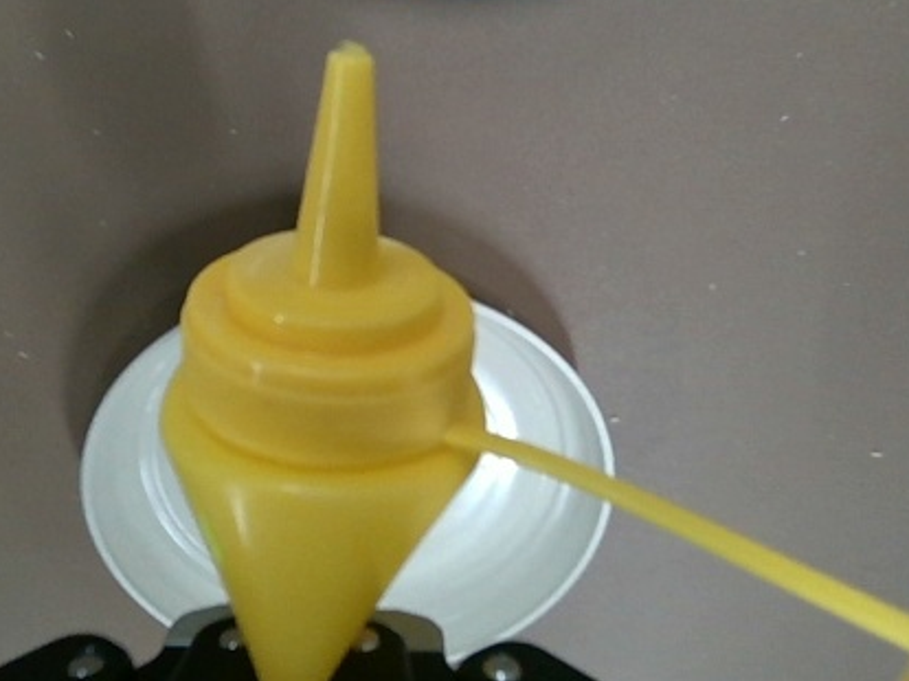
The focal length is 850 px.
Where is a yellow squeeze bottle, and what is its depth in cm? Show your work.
Location: (319, 394)
Opposite edges: (175, 465), (470, 371)
Size in the image = √((470 − 175)² + (465 − 371)²) = 310 px
Physical size ≈ 3.9 cm
Depth = focal length × physical size ÷ size in the image = 850 × 3.9 ÷ 310 = 10.7 cm
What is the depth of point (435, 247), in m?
0.300
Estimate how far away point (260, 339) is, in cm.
10.4
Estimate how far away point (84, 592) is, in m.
0.373
